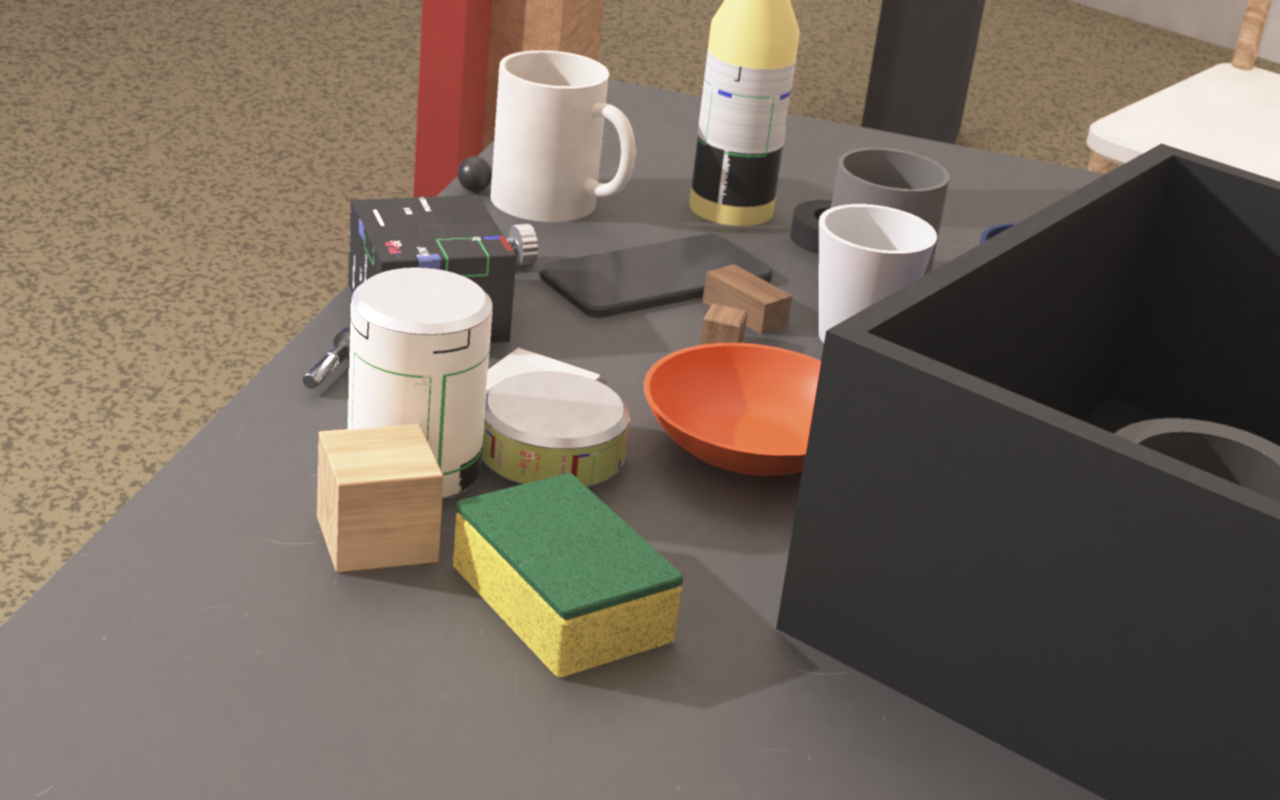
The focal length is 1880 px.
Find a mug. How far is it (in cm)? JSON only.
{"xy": [554, 137], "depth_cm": 133.7}
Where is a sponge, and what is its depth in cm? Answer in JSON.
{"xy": [566, 573], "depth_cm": 90.5}
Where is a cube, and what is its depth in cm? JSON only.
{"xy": [379, 497], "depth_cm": 94.2}
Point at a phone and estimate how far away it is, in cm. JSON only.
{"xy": [645, 274], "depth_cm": 128.8}
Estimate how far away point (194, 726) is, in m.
0.841
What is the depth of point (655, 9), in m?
3.941
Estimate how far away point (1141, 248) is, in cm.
114.7
